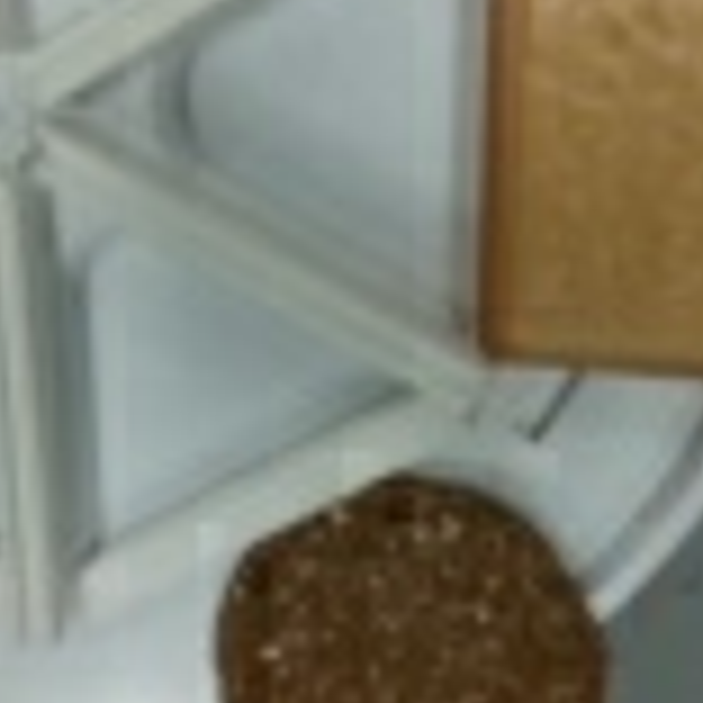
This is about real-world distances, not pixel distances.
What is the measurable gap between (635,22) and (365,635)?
4.61 inches

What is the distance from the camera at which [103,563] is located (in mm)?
247

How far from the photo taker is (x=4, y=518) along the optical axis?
0.231 metres

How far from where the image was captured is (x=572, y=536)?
0.814 ft

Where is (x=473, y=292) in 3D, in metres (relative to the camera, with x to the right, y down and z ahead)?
(0.020, -0.010, 0.228)

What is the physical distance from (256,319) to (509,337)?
4.5cm

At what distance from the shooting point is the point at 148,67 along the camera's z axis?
22.0cm

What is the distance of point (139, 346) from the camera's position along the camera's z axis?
9.49 inches

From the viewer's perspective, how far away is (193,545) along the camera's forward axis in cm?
24.5

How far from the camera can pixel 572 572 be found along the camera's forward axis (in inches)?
9.80

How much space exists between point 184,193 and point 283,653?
3.49 inches

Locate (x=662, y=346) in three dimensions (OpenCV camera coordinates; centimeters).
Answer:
(5.0, -0.1, 21.7)

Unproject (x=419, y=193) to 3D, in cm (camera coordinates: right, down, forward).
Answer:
(1.1, -2.6, 22.9)

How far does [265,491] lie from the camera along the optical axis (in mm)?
242

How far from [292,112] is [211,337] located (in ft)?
0.136

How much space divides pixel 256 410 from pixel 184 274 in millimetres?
27

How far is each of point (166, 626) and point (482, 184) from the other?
0.346 feet

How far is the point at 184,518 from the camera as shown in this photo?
24.5 cm

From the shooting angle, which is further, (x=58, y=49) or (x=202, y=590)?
(x=202, y=590)
